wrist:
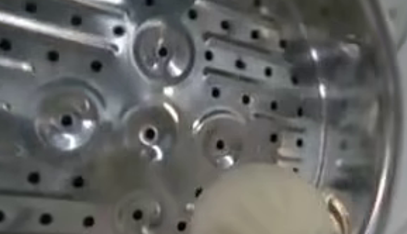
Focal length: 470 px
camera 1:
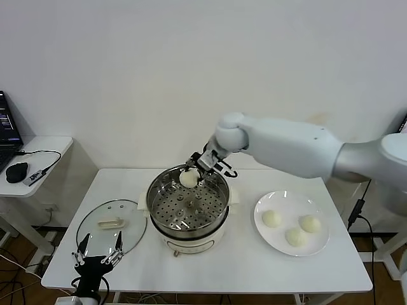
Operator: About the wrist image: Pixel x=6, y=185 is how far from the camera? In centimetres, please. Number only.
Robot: 25.9
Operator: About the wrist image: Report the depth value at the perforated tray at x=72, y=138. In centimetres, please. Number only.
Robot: 27.5
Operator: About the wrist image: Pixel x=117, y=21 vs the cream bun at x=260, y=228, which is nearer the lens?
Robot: cream bun at x=260, y=228
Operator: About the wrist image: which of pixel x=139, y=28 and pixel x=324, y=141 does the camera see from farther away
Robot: pixel x=324, y=141
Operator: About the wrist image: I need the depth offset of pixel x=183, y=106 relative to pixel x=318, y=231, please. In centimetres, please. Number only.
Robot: 8.3
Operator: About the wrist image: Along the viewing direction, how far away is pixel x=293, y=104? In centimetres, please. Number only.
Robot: 34.4
